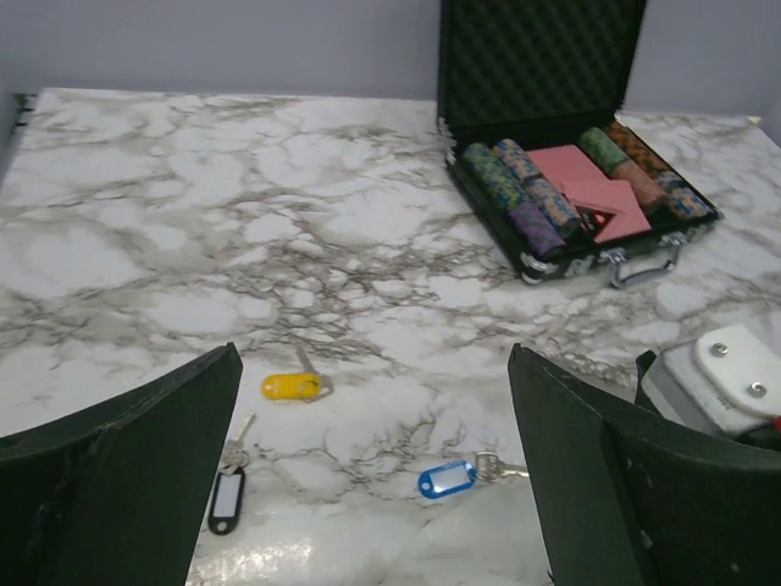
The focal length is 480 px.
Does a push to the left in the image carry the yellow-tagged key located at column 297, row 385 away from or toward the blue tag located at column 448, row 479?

Away from

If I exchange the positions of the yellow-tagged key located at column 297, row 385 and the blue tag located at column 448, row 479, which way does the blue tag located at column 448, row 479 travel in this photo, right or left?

Left

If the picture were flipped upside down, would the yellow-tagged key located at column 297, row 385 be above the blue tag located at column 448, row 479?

No

